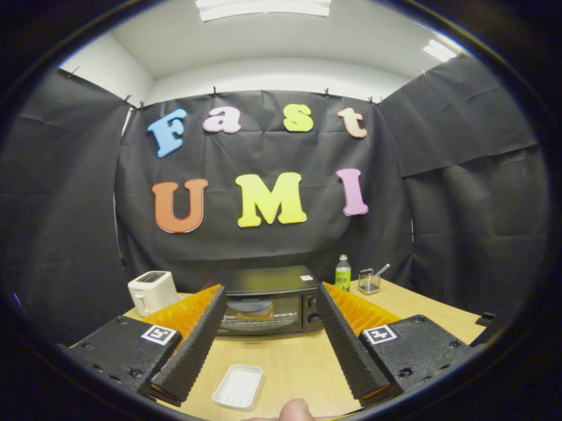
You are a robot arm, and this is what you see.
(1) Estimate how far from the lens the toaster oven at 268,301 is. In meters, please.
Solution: 0.391 m
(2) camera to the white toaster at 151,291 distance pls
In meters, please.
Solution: 0.449 m
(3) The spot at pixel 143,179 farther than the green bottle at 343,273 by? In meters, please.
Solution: 0.177 m
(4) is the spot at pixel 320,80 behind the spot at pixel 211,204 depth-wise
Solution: yes
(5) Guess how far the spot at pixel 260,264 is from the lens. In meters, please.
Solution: 0.867 m
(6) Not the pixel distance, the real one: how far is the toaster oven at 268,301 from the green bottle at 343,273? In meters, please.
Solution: 0.365 m
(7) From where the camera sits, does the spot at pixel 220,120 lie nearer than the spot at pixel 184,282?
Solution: no
